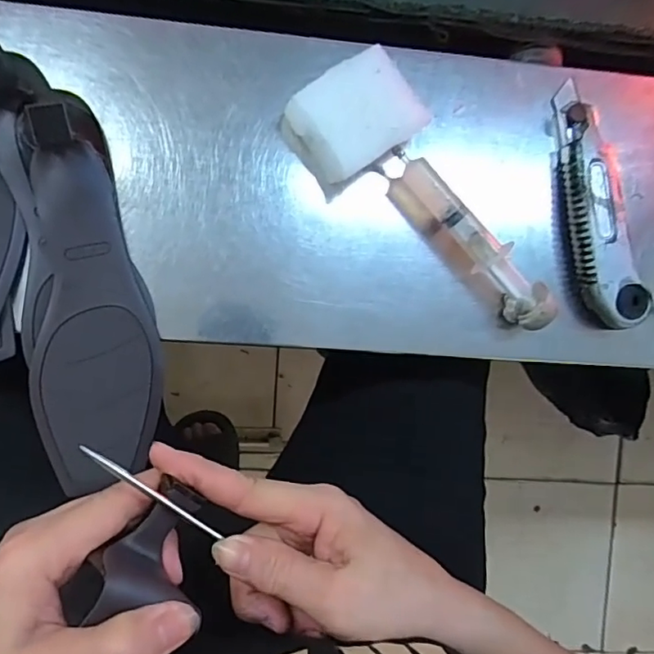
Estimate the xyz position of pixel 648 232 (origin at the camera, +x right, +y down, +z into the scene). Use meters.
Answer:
(0.223, -0.063, 0.425)

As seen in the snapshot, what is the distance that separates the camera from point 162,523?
0.238 m

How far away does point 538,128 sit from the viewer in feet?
1.339

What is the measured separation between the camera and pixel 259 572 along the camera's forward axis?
0.772ft

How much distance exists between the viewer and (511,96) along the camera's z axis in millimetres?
406

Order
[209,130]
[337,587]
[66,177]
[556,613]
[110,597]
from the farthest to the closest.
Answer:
[556,613], [209,130], [66,177], [337,587], [110,597]

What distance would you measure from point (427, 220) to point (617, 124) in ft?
0.513

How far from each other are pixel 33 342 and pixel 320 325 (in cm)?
18.0

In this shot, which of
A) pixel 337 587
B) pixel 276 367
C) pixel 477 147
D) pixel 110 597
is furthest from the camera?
pixel 276 367

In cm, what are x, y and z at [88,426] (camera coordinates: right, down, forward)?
(-15.0, 6.2, 32.8)

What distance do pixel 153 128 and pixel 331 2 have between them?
154mm

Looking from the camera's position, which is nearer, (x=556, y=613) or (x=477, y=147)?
(x=477, y=147)

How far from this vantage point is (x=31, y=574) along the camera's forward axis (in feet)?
0.642

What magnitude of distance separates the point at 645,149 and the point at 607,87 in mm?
51

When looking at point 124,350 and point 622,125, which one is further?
point 622,125

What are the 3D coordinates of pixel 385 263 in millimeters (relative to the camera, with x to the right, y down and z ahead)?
(36, -40, 376)

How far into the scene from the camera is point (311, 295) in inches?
14.40

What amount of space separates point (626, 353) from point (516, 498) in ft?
3.520

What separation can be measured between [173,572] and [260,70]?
0.306m

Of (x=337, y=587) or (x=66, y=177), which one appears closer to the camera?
(x=337, y=587)

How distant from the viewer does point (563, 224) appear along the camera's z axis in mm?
407

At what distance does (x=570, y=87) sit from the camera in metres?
0.412

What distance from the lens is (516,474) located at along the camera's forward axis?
1342 mm
